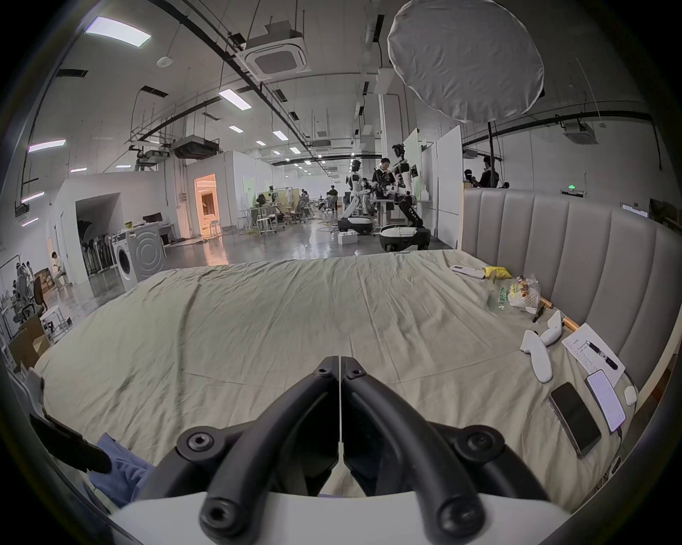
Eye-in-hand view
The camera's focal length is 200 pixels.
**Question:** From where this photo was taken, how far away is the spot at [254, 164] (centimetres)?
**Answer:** 670.2 cm

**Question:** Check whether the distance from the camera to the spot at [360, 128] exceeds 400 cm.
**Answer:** yes

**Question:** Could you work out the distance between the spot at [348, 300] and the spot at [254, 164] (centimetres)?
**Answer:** 822.1 cm

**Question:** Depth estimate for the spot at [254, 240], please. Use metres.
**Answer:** 4.707 m

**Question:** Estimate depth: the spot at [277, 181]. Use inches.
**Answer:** 266.2 in

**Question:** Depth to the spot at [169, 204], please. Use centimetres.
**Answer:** 528.0 cm

